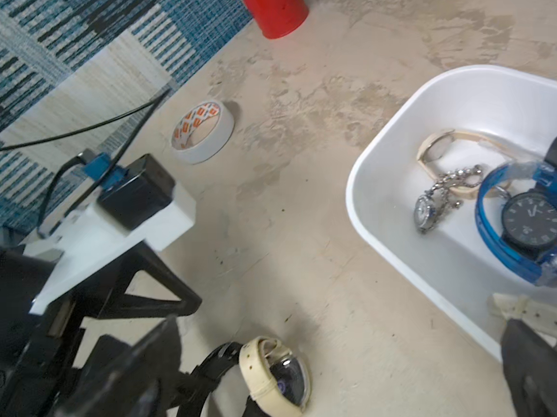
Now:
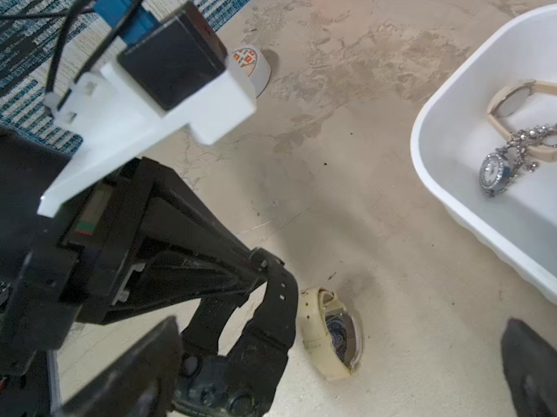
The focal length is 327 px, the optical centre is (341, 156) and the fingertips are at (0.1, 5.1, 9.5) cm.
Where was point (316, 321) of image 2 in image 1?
[258, 370]
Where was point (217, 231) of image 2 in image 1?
[180, 292]
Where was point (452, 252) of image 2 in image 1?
[392, 287]
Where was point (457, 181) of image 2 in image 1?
[392, 223]
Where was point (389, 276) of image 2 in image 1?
[339, 314]
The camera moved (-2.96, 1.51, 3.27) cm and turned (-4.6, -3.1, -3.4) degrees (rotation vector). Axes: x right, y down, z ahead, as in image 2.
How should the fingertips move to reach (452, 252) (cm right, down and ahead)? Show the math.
Same point in image 1: (392, 287)
Lens distortion: small
With the camera's turn undone = (392, 287) rotated by (4.6, 3.1, 3.4) degrees = (402, 262)
Parallax in x = 402 - 452 = -50 px
Pixels from centre = 402 - 341 = 61 px
Depth = (focal length * move right - pixels from centre * move ahead) / parallax = (327 * (-2.96) - 61 * 3.27) / (-50) = (-967.92 - 199.47) / (-50) = -1167.39 / (-50) = 23.3 cm
Right of the camera ~ 7.9 cm
Down from the camera ~ 6.4 cm
From the fingertips = (right, down, depth) - fingertips = (7.9, 6.4, 23.3) - (0.1, 5.1, 9.5) = (7.8, 1.3, 13.8) cm
If I closed now, would that point be between the fingertips? no
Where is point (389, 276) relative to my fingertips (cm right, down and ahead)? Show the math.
Same point in image 1: (339, 314)
Lens distortion: small
With the camera's turn undone = (339, 314) rotated by (4.6, 3.1, 3.4) degrees = (348, 283)
Parallax in x = 348 - 389 = -41 px
Pixels from centre = 348 - 341 = 7 px
Depth = (focal length * move right - pixels from centre * move ahead) / parallax = (327 * (-2.96) - 7 * 3.27) / (-41) = (-967.92 - 22.89) / (-41) = -990.81 / (-41) = 24.2 cm
Right of the camera ~ 3.6 cm
Down from the camera ~ 8.3 cm
From the fingertips = (right, down, depth) - fingertips = (3.6, 8.3, 24.2) - (0.1, 5.1, 9.5) = (3.5, 3.2, 14.7) cm
If I closed now, would that point be between the fingertips? no
